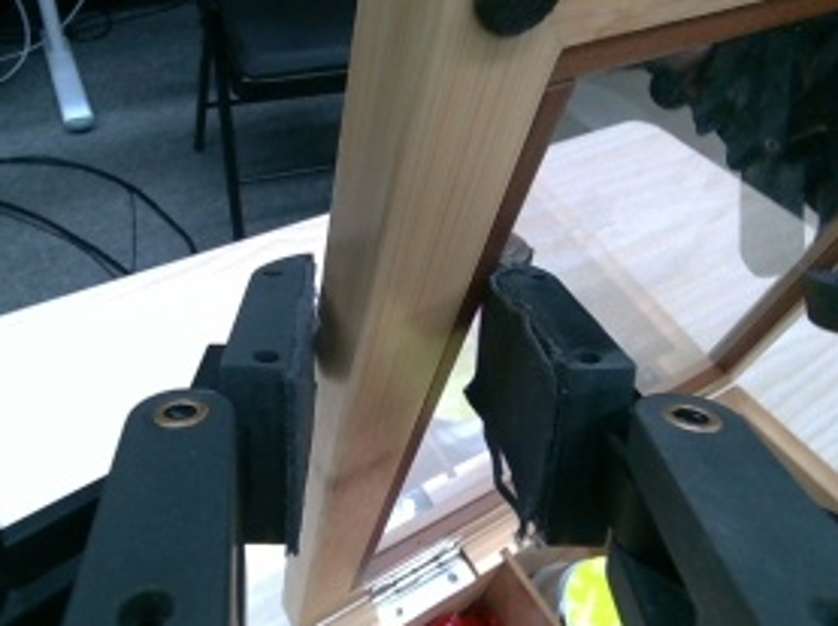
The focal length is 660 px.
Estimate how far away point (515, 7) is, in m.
0.064
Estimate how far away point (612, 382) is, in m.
0.075
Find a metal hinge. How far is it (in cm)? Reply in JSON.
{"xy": [437, 576], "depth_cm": 23.3}
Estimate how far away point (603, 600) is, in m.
0.230
